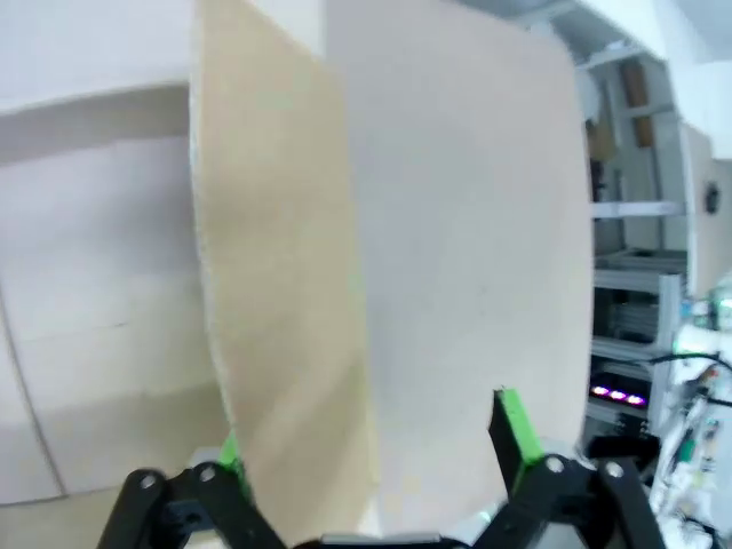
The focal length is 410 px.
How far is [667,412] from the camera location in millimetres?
1179

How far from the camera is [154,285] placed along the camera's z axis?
25.9cm

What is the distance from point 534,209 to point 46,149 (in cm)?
46.7

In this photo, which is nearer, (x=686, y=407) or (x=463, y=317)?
(x=463, y=317)

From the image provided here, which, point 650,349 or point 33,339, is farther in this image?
point 650,349

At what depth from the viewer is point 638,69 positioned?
2.171 m

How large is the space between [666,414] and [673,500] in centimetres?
47.4

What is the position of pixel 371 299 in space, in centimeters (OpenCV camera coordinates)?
(0.3, 1.1, 34.6)

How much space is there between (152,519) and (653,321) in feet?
6.807

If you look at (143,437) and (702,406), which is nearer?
(143,437)

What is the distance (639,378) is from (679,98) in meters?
1.267

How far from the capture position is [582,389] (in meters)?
0.535

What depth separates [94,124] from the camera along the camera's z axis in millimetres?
224

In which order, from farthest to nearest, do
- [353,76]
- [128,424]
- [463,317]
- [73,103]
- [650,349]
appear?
[650,349] → [463,317] → [353,76] → [128,424] → [73,103]

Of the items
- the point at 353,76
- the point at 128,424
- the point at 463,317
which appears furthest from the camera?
the point at 463,317

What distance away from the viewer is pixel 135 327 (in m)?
0.254

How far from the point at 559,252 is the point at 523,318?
102 millimetres

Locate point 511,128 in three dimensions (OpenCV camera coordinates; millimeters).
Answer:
(158, -172, 411)

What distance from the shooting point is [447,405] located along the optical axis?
1.315 ft

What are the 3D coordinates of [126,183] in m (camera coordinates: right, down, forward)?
(-0.163, -0.069, 0.241)

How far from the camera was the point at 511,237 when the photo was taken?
0.423 meters

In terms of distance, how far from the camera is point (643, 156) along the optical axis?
2321 mm

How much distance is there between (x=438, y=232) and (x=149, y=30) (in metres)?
0.300
